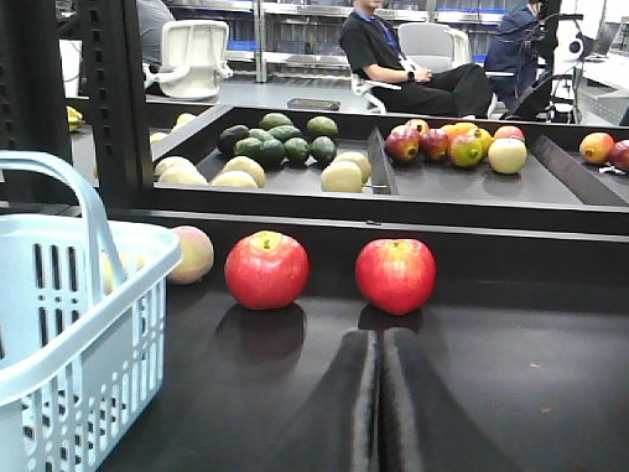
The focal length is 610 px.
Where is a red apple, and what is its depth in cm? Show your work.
Pixel: (396, 269)
Edges: (355, 277), (435, 277)
Apparent size = 435 - 355 = 80 px
True size ≈ 9.6 cm
Distance = focal length × true size / apparent size = 610 × 9.6 / 80 = 73.2 cm
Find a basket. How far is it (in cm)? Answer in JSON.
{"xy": [74, 340], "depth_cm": 38.6}
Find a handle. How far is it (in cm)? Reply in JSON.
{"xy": [39, 161], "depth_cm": 45.5}
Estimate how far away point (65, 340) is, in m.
0.38
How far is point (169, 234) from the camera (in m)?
0.55
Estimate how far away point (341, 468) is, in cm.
7.1
